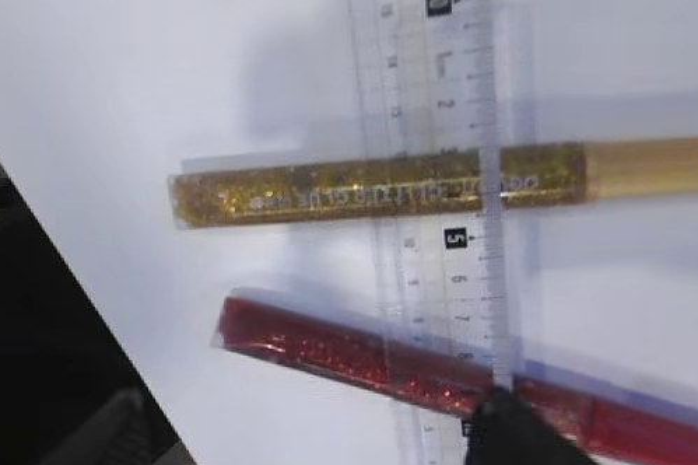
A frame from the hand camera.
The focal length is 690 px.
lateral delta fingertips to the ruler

right 1.0 inches

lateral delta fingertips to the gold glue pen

right 2.2 inches

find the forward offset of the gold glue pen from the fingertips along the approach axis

about 1.7 inches

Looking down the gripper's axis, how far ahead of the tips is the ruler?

about 1.9 inches

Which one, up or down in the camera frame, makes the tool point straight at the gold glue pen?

up

